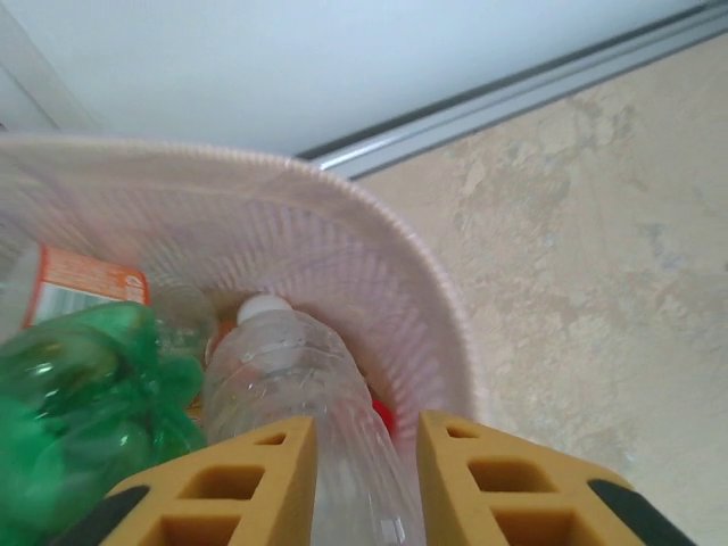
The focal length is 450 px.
Find the distance between the spot at pixel (113, 126) and the camera. Roughly is fine.
Answer:
429 mm
Looking at this photo, what's the depth of the spot at pixel (579, 150)? Roughly is fine.
Answer:
517 mm
What's the camera depth reading for the spot at pixel (156, 279)? Roughly is fine.
Answer:
210 mm
Under 200 mm from the camera, the green bottle located at (80, 398)? Return a boolean.
Answer:
True
How far into the scene is the spot at pixel (577, 365), counting from the camera? Roughly is fine.
Answer:
416 mm
